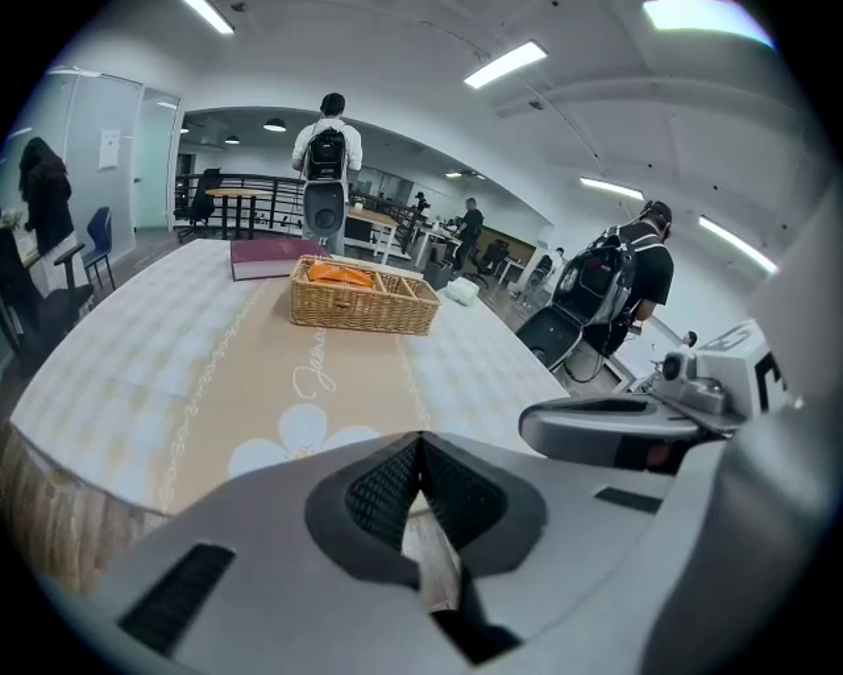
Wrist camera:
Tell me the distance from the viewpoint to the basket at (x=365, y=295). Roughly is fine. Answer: It's 36 cm away.
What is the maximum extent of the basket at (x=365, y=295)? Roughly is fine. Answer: Probably 30 cm.
